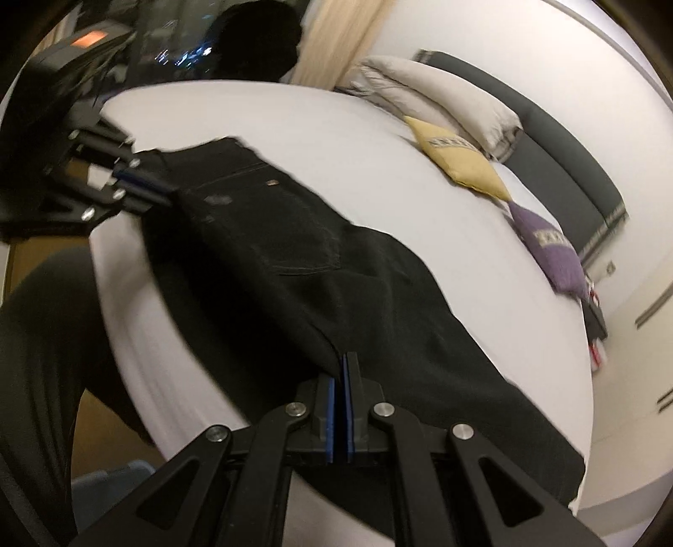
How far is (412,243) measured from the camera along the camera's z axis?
434 mm

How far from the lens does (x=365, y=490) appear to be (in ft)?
0.51

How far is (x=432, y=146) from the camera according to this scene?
0.83m

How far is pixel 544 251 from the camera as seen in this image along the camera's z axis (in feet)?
2.35

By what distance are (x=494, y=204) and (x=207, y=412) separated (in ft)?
3.89

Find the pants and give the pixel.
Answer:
(294,252)

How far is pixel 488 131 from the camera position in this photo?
107.2cm

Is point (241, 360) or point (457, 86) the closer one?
point (241, 360)

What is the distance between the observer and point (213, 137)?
0.42 m

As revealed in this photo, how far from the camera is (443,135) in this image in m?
0.84

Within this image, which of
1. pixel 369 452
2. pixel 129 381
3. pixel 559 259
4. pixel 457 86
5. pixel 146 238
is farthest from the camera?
pixel 457 86

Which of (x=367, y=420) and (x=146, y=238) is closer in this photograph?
(x=367, y=420)

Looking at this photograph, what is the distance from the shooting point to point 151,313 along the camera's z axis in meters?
0.19

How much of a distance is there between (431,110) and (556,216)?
1137mm

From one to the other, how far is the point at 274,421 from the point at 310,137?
66.5cm

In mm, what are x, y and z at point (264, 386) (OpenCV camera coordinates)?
(-56, 70, 177)

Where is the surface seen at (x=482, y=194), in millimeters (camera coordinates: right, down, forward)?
(608, -416, 944)

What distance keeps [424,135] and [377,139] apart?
0.22m
